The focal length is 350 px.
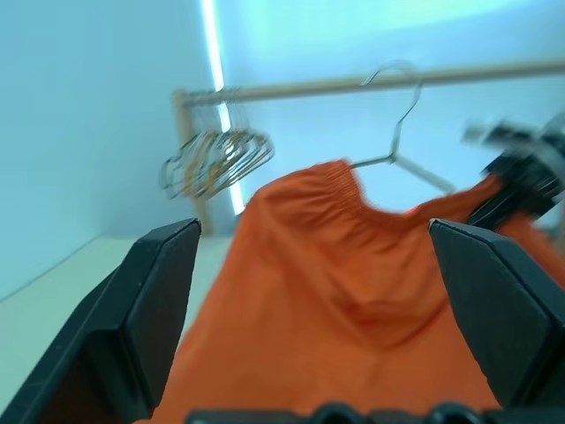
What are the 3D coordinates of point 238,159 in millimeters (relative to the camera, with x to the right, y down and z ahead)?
(-93, -123, 815)

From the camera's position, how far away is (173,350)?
0.274 ft

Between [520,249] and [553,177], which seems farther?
[553,177]

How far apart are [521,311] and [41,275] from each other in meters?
0.827

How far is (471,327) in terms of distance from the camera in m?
0.087

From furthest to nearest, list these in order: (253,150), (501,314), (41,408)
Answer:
(253,150), (501,314), (41,408)

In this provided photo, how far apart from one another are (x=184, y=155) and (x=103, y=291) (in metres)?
0.721

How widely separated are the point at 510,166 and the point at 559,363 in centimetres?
27.4

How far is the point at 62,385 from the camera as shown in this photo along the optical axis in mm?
56

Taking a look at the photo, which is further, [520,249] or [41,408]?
[520,249]

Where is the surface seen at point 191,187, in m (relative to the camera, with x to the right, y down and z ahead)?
(-0.176, -0.050, 0.703)

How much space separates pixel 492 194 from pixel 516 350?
0.888 feet

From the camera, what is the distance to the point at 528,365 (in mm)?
66

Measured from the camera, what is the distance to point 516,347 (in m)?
0.069

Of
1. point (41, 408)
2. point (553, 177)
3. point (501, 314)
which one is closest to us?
point (41, 408)

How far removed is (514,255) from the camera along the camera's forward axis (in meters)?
0.076

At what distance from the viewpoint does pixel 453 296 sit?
9.8 centimetres

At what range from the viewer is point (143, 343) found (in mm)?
67

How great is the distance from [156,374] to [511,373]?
7.5 cm

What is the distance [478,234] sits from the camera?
88 millimetres

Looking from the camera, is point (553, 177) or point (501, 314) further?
point (553, 177)

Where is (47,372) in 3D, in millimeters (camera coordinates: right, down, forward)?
(-38, 26, 56)
